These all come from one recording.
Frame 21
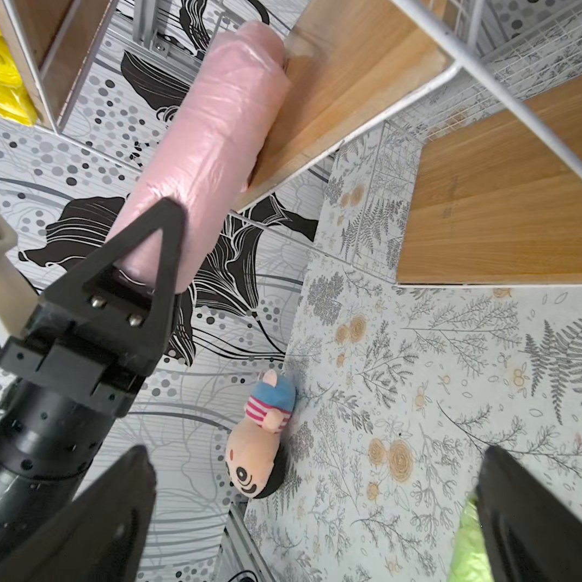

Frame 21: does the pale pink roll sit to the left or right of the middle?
left
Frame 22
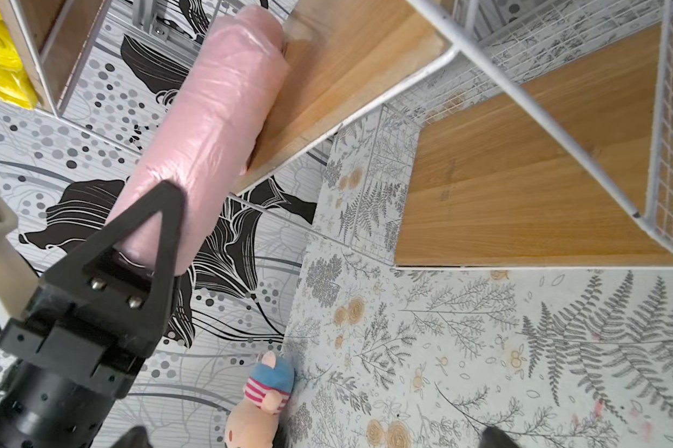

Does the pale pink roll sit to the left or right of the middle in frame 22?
left
